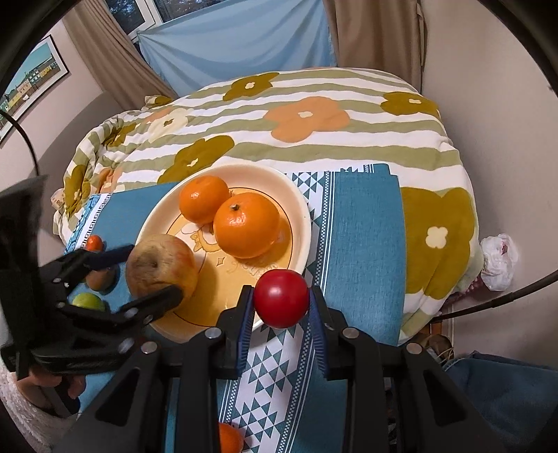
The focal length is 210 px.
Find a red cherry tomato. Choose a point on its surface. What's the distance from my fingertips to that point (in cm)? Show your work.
Where the fingertips would meet: pixel (281, 297), depth ≈ 12.9 cm
Red cherry tomato: pixel (281, 301), depth ≈ 10.4 cm
Ahead = object depth - fingertip depth = 10.4 - 12.9 = -2.5 cm
Right of the fingertips ≈ 0.0 cm
Down from the fingertips ≈ -0.5 cm
Total distance = √(ahead² + right² + down²) = √((-2.5)² + 0.0² + (-0.5)²) = 2.5 cm
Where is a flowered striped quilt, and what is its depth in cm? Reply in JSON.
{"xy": [318, 118], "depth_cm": 59.7}
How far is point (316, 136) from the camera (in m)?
0.56
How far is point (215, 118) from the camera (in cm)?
76.5
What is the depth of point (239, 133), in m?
0.64
